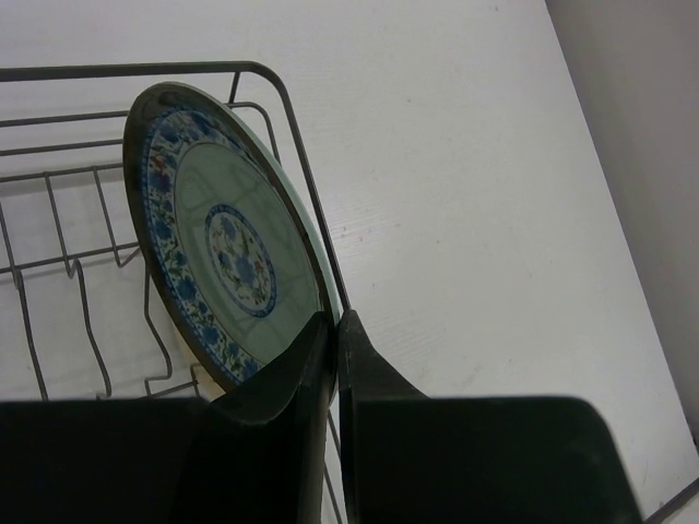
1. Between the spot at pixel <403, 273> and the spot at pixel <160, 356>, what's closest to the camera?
The spot at pixel <160, 356>.
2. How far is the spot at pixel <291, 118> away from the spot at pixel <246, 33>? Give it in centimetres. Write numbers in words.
Eighteen centimetres.
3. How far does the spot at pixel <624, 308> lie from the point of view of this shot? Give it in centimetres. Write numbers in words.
Fifty-three centimetres.
